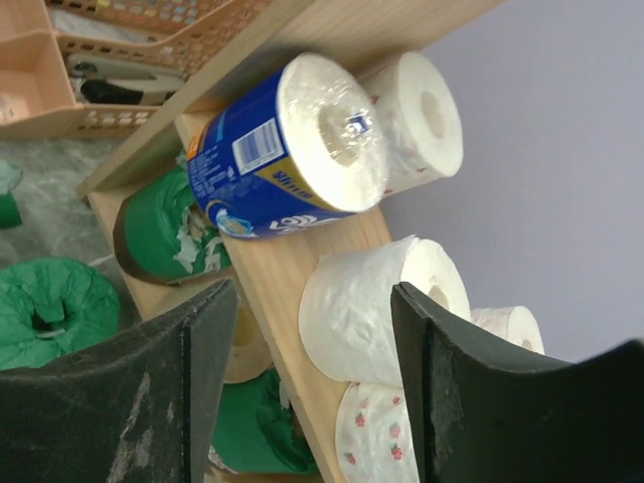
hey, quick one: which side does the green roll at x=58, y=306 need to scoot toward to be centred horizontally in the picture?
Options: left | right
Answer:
right
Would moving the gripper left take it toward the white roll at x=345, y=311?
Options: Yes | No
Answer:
No
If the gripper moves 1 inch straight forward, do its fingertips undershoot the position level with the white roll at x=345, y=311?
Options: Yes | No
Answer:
Yes
